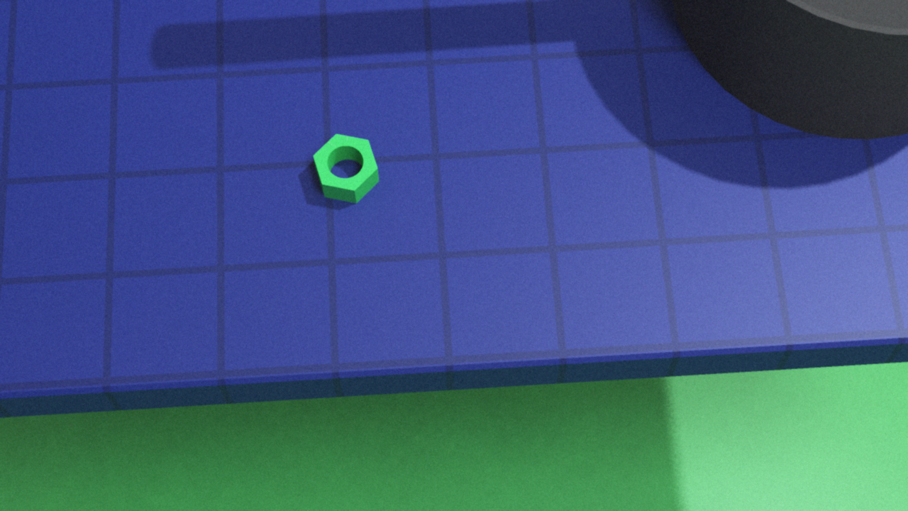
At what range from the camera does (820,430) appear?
1388 mm

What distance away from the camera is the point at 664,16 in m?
0.74

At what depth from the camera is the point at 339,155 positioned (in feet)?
2.31

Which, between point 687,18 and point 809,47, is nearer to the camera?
point 809,47

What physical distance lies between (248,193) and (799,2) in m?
0.26

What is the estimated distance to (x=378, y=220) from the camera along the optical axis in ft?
2.29

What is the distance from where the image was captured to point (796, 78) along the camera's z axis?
0.68 meters

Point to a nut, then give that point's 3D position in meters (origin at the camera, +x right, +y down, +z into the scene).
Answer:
(338,153), at (-0.052, -0.046, 0.702)

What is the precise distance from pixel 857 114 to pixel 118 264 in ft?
1.10

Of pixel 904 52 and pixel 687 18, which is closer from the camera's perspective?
pixel 904 52

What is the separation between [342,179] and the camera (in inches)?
27.18

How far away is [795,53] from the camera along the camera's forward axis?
0.66 meters

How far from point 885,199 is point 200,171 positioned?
31.0cm

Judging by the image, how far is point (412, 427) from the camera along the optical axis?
1392mm

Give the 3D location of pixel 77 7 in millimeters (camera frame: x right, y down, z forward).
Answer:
(-180, -118, 742)

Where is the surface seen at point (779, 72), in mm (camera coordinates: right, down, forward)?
(142, -80, 679)

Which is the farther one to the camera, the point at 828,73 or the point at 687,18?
the point at 687,18

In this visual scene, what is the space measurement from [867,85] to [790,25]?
4.8cm
